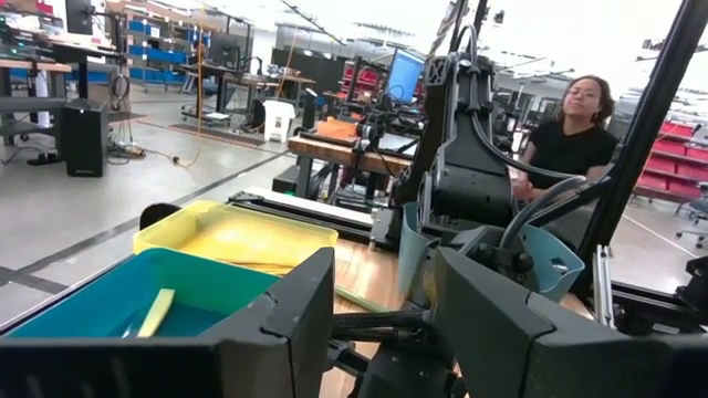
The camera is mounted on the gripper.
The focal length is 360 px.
<question>Is the spot at [205, 62] nearer to the point the photo was taken from than the spot at [248, 312]?
A. No
B. Yes</question>
<answer>A.</answer>
<question>How much distance separates the camera from the spot at [658, 190]?
A. 5.22 m
B. 2.96 m</question>
<answer>A.</answer>
<question>Which is closest to the camera between the spot at [51, 181] and the spot at [618, 245]?
A. the spot at [51, 181]
B. the spot at [618, 245]</question>
<answer>A.</answer>
<question>depth from camera for the spot at [53, 83]
A. 1.11 m
B. 0.63 m
C. 1.93 m
D. 3.36 m</question>
<answer>D.</answer>
